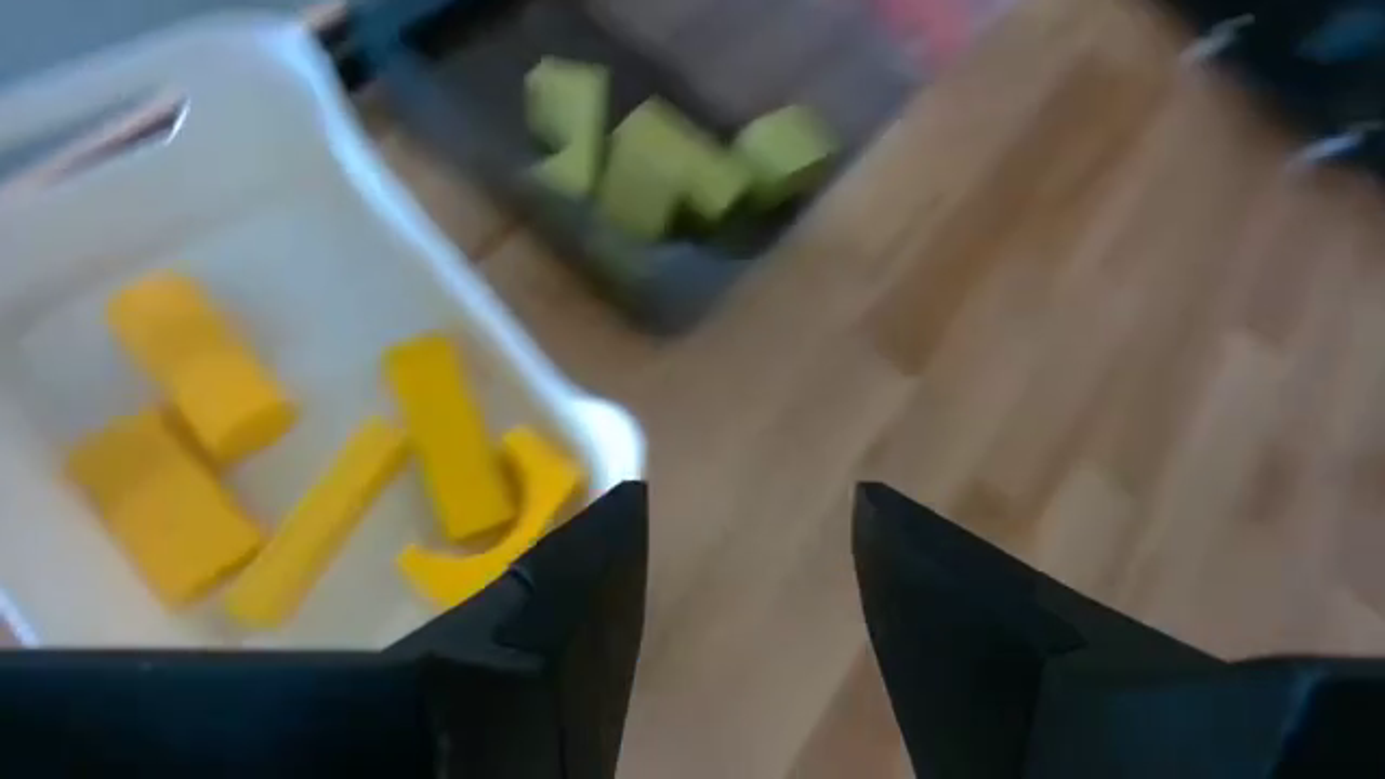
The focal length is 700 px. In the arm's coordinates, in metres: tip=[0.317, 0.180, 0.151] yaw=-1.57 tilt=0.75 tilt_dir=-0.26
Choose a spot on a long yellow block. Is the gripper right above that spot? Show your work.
Long yellow block: pixel (464, 477)
Spot straight below the gripper: (621, 606)
Gap right in the picture: about -0.060 m
Gap up in the picture: about 0.042 m
Picture right, in the arm's axes = (cos(yaw), sin(yaw)) = (cos(-1.57), sin(-1.57)) = (0.001, -1.000)
Picture up, in the arm's axes = (-sin(yaw), cos(yaw)) = (1.000, 0.001)
Move = gap right * picture right + gap up * picture up = -0.060 * (0.001, -1.000) + 0.042 * (1.000, 0.001) = (0.042, 0.060) m
Goal = tip + move = (0.317, 0.180) + (0.042, 0.060) = (0.359, 0.240) m
Distance to move = sqrt(0.042^2 + 0.060^2) = 0.073 m
Lined up (within 0.02 m)? 0.073 >= 0.02, so no
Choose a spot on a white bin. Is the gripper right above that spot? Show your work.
White bin: pixel (256, 204)
Spot straight below the gripper: (621, 606)
Gap right in the picture: about -0.151 m
Gap up in the picture: about 0.148 m
Picture right, in the arm's axes = (cos(yaw), sin(yaw)) = (cos(-1.57), sin(-1.57)) = (0.001, -1.000)
Picture up, in the arm's axes = (-sin(yaw), cos(yaw)) = (1.000, 0.001)
Move = gap right * picture right + gap up * picture up = -0.151 * (0.001, -1.000) + 0.148 * (1.000, 0.001) = (0.148, 0.151) m
Goal = tip + move = (0.317, 0.180) + (0.148, 0.151) = (0.465, 0.331) m
Distance to move = sqrt(0.148^2 + 0.151^2) = 0.211 m
Lined up (within 0.02 m)? 0.211 >= 0.02, so no
